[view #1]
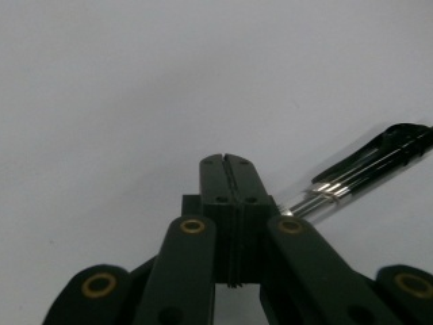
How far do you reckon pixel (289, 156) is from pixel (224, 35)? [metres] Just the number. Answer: 0.078
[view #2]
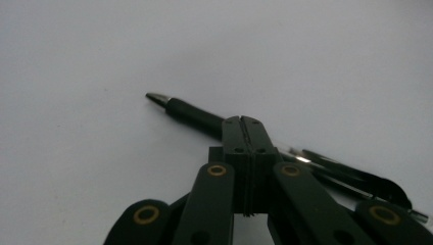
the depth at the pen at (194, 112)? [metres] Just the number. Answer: 0.125
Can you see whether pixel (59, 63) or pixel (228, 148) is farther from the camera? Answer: pixel (59, 63)
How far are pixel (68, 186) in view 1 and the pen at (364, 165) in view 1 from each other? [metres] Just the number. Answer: 0.127
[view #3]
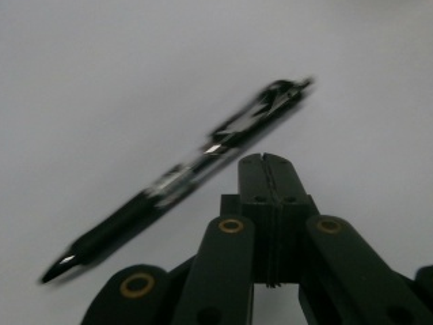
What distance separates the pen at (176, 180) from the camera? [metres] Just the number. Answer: 0.138
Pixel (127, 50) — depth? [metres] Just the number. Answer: 0.172
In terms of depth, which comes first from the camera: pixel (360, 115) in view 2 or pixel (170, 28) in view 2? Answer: pixel (360, 115) in view 2
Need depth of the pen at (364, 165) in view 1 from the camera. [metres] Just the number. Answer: 0.124
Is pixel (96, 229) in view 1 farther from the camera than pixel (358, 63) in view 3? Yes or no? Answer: no
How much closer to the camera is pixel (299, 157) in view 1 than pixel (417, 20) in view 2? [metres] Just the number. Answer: 0.022
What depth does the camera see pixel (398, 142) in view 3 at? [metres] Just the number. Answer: 0.132
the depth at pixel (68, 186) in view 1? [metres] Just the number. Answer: 0.127
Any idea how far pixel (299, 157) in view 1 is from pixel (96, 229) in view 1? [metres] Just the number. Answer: 0.091
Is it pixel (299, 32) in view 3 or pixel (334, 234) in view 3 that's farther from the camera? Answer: pixel (299, 32) in view 3
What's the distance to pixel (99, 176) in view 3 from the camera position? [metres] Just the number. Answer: 0.143
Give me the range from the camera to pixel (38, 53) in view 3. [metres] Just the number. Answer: 0.179
